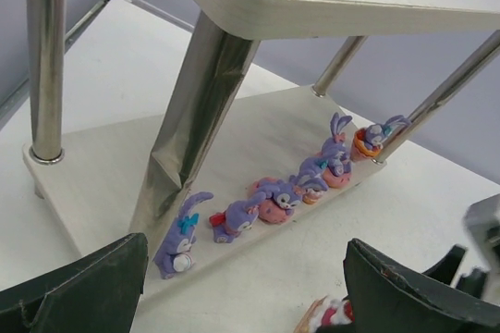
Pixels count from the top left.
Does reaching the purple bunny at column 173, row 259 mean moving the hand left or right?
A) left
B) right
A)

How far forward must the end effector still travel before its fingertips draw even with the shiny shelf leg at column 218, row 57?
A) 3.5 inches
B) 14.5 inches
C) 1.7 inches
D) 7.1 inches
C)

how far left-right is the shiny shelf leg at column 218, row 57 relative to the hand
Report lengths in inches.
Left 0.4 inches

